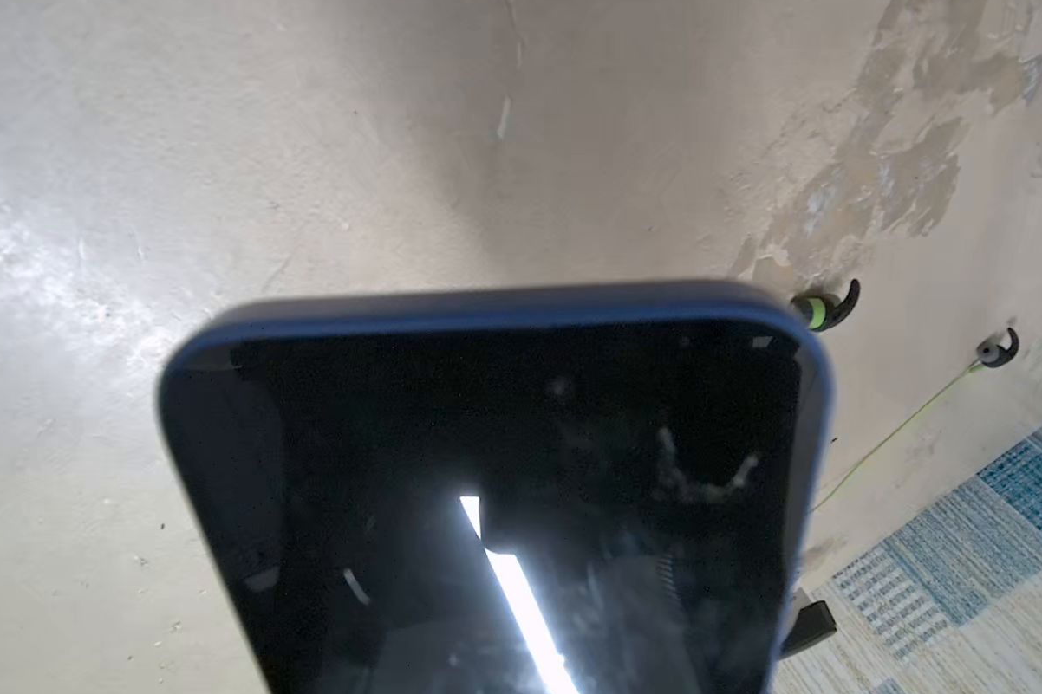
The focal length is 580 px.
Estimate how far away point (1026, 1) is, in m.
0.204
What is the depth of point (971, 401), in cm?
45.2
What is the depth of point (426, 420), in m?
0.059
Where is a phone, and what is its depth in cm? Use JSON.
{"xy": [498, 489], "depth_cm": 6.4}
